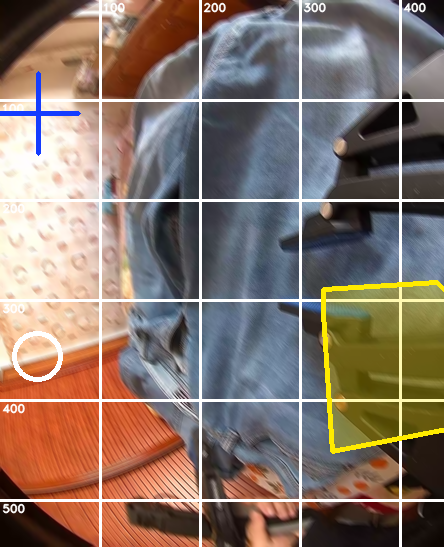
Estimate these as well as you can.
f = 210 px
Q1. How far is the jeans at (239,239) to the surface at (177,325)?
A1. Approximately 14.0cm.

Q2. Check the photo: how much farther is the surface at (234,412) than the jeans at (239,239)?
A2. Around 2.5cm, I think.

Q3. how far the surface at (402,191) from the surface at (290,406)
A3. They're about 16.1cm apart.

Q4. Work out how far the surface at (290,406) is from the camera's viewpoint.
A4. That's 14.0cm.

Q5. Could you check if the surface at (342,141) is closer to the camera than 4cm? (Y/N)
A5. N.

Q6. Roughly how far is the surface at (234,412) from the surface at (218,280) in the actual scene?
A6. Straight line: 13.4cm.

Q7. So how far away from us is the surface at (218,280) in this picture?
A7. Looks like 17.8cm.

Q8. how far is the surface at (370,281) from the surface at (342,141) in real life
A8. Somewhere around 7.9cm.

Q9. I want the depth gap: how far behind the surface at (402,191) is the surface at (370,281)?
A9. 6.3cm farther.

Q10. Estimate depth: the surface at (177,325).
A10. Close to 23.9cm.

